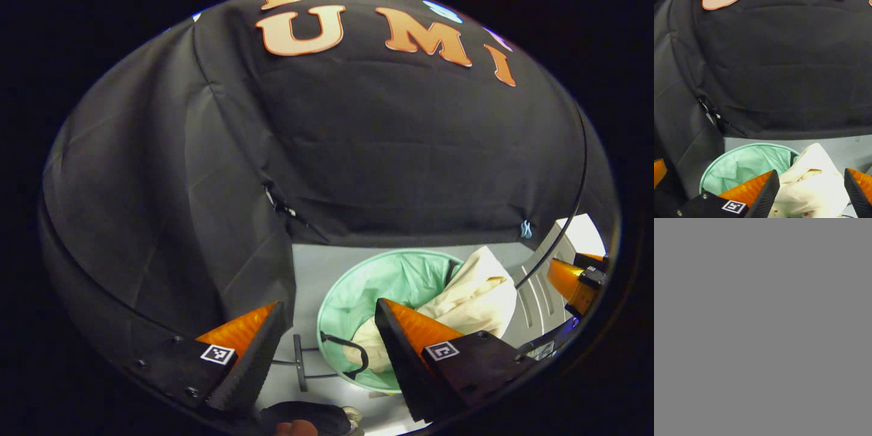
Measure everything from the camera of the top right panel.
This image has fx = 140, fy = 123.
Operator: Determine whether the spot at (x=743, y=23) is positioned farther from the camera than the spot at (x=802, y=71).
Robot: No
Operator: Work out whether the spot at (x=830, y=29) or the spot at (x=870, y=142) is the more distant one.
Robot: The spot at (x=870, y=142) is further.
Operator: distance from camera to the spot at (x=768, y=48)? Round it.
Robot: Estimated at 65 centimetres.
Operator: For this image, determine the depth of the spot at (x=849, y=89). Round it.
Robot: Somewhere near 70 centimetres.
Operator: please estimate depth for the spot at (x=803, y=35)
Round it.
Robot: I'd say 57 centimetres.
